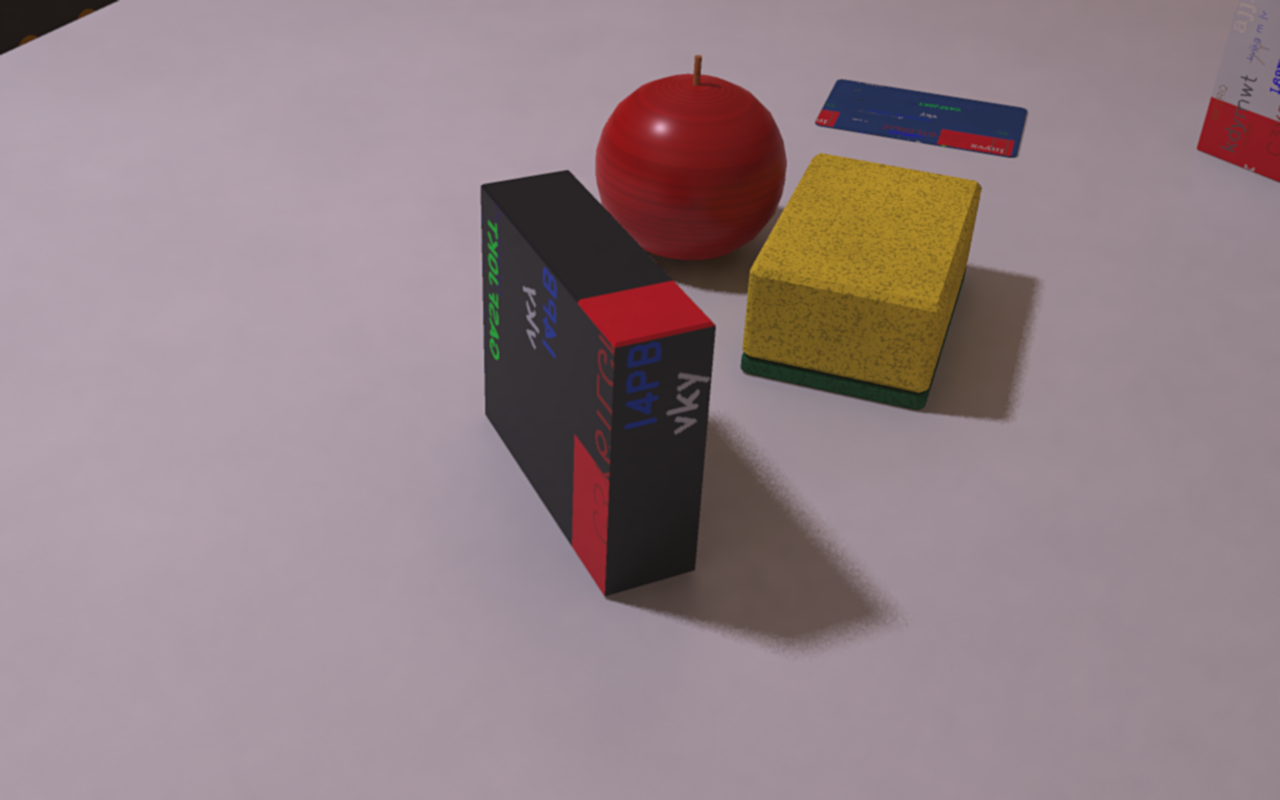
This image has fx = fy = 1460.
Query: Can you estimate how far the sponge at x=860, y=280 is from the box at x=595, y=377 in cm? No need to be exact. Tell me briefly.
Result: Close to 12 cm.
Query: At what distance from the camera does the card at x=924, y=118 appear in cm? No need to be exact. Tell me briefly.
Result: The depth is 64 cm.
Query: How far is point x=930, y=745 from where the picture was taken in cm? No need to be exact. Tell me briefly.
Result: Roughly 34 cm.
